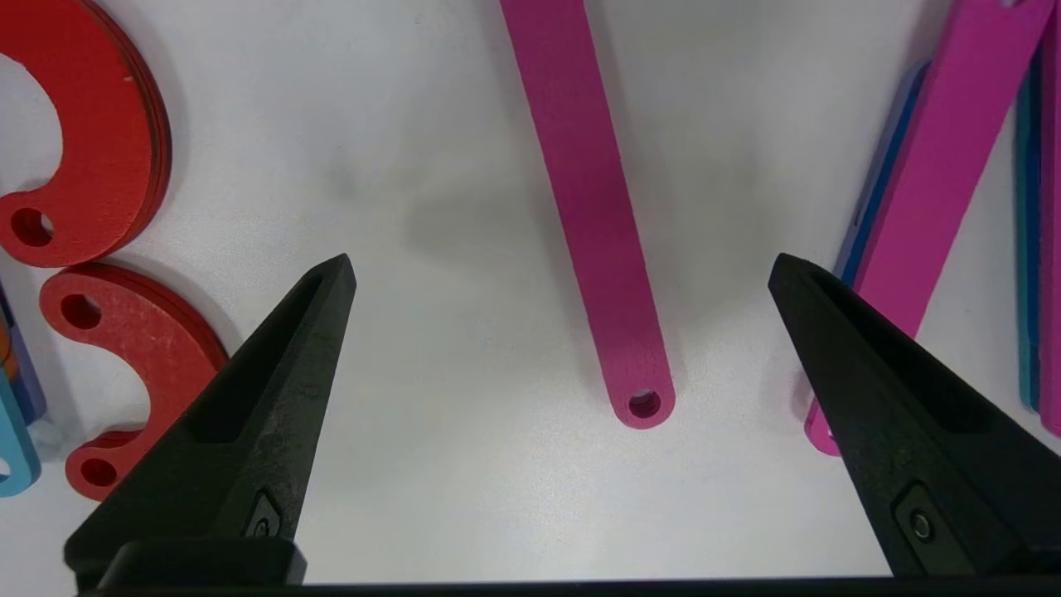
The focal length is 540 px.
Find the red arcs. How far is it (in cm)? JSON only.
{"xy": [125, 165], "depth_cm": 12.7}
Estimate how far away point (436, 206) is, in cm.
14.0
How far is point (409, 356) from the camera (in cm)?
15.3
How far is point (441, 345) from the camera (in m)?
0.152
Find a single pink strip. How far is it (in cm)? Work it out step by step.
Position in the image: (598, 215)
Opposite edges: (559, 218), (630, 199)
Size in the image = √((630 − 559)² + (218 − 199)²) = 73 px
True size ≈ 1.8 cm
Depth = focal length × true size / size in the image = 540 × 1.8 / 73 = 13.3 cm
